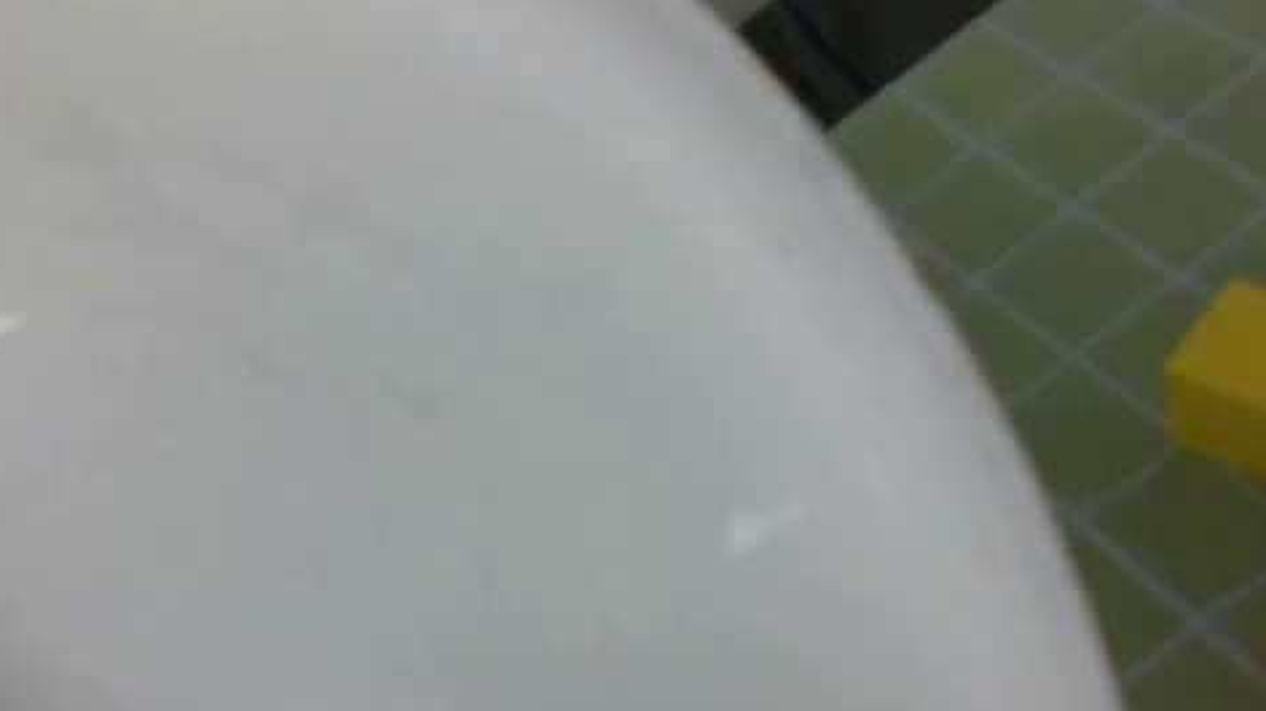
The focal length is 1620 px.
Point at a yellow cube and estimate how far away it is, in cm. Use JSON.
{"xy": [1248, 382], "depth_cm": 43.1}
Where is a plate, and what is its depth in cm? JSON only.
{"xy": [347, 575], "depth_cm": 15.4}
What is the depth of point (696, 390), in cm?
12.3
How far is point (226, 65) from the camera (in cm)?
14.1
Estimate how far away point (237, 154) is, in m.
0.144
